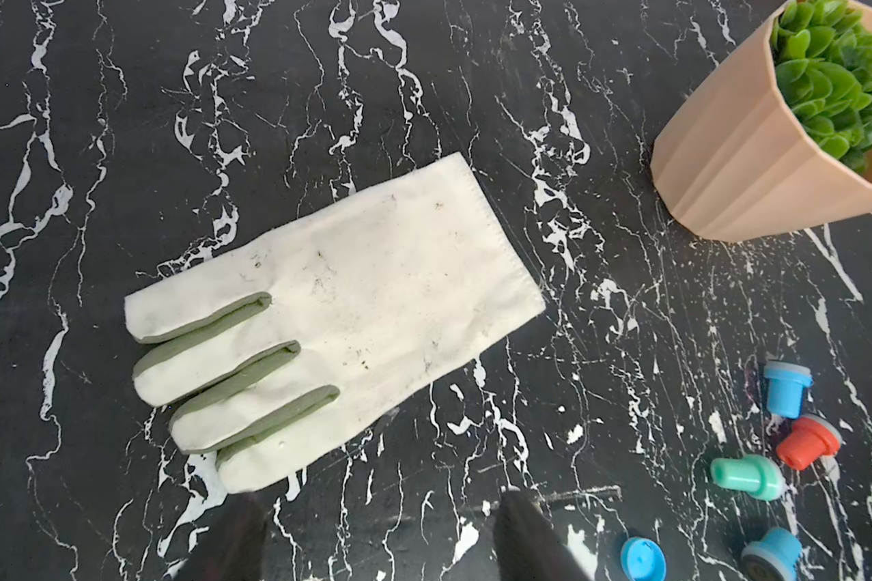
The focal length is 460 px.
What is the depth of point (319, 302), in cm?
29.8
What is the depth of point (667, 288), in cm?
35.7
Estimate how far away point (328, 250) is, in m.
0.31
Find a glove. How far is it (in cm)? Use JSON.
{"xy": [324, 320], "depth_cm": 29.6}
